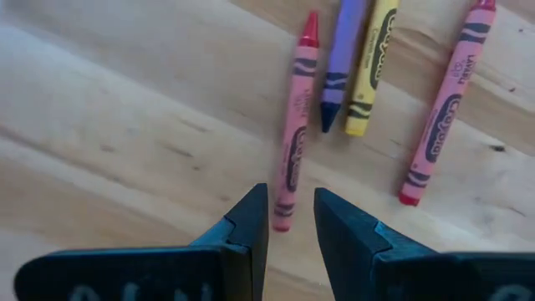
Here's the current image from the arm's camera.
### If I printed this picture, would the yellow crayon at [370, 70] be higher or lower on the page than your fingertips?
higher

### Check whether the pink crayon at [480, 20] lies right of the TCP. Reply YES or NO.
YES

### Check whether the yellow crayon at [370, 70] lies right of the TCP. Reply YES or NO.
YES

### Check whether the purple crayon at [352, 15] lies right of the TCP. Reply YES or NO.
YES

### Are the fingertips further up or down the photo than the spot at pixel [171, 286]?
up

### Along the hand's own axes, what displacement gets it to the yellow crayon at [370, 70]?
right 2.7 cm; up 4.8 cm; forward 1.3 cm

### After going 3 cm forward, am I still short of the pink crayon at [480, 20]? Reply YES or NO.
NO

